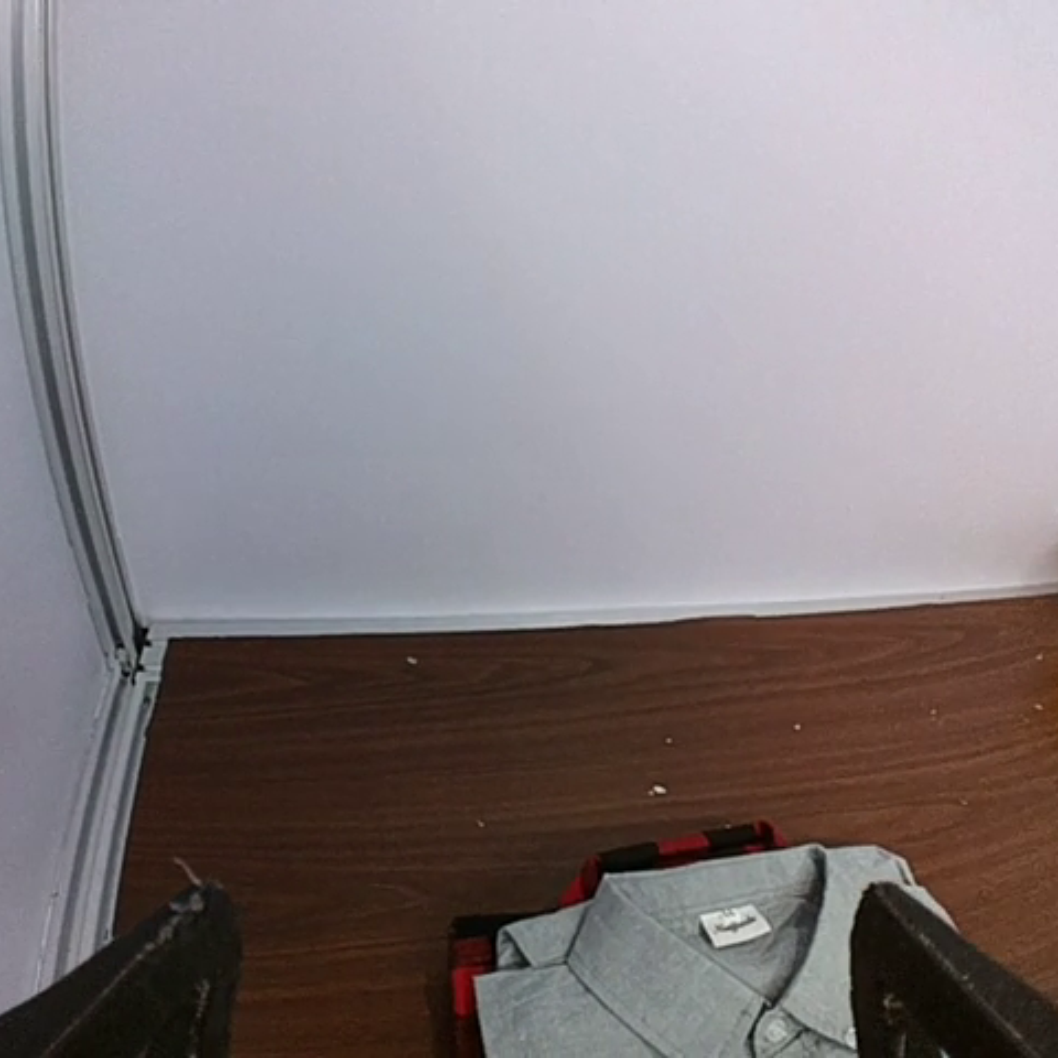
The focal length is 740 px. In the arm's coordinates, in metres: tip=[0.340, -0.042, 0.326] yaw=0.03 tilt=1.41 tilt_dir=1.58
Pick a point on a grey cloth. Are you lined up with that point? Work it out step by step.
Grey cloth: at (609, 975)
Spot straight below the gripper: below the image
Error right in the image ≈ 0.056 m
Error up in the image ≈ 0.101 m
Image right, in the arm's axes = (cos(yaw), sin(yaw)) = (cos(0.03), sin(0.03)) = (1.000, 0.030)
Image up, in the arm's axes = (-sin(yaw), cos(yaw)) = (-0.030, 1.000)
Move = error right × image right + error up × image up = 0.056 × (1.000, 0.030) + 0.101 × (-0.030, 1.000) = (0.053, 0.103) m
New position = tip + move = (0.340, -0.042) + (0.053, 0.103) = (0.393, 0.061) m
Length of the move = √(0.053² + 0.103²) = 0.116 m
Lined up (within 0.02 m)? 0.116 ≥ 0.02, so no
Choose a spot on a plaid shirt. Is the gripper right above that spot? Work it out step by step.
Plaid shirt: at (470, 931)
Spot straight below the gripper: below the image
Error right in the image ≈ -0.011 m
Error up in the image ≈ 0.150 m
Image right, in the arm's axes = (cos(yaw), sin(yaw)) = (cos(0.03), sin(0.03)) = (1.000, 0.030)
Image up, in the arm's axes = (-sin(yaw), cos(yaw)) = (-0.030, 1.000)
Move = error right × image right + error up × image up = -0.011 × (1.000, 0.030) + 0.150 × (-0.030, 1.000) = (-0.015, 0.150) m
New position = tip + move = (0.340, -0.042) + (-0.015, 0.150) = (0.325, 0.108) m
Length of the move = √((-0.015)² + 0.150²) = 0.151 m
Lined up (within 0.02 m)? 0.151 ≥ 0.02, so no
